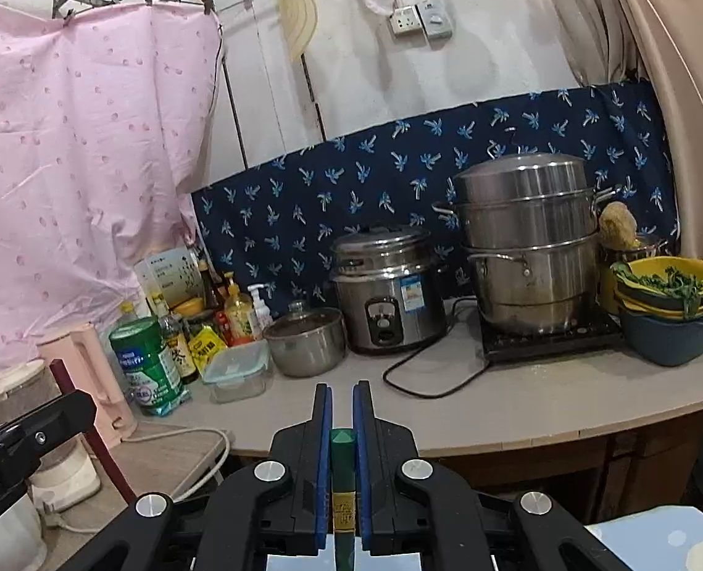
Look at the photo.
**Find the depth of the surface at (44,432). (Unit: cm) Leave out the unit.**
11.4

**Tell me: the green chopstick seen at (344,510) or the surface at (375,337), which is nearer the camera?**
green chopstick seen at (344,510)

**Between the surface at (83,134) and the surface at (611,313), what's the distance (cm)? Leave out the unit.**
135.9

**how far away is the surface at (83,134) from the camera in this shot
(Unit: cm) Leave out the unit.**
78.1

